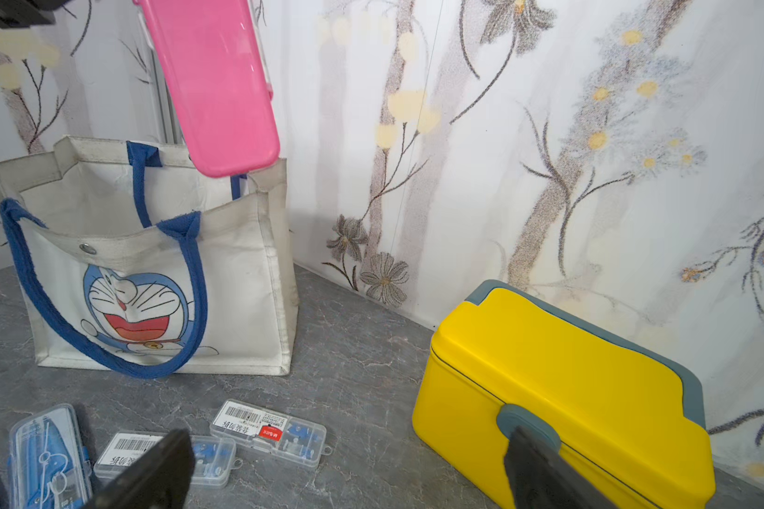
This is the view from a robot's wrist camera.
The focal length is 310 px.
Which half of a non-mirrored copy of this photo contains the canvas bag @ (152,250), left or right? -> left
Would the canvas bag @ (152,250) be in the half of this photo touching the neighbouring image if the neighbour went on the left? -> yes
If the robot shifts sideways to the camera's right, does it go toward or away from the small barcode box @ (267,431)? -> away from
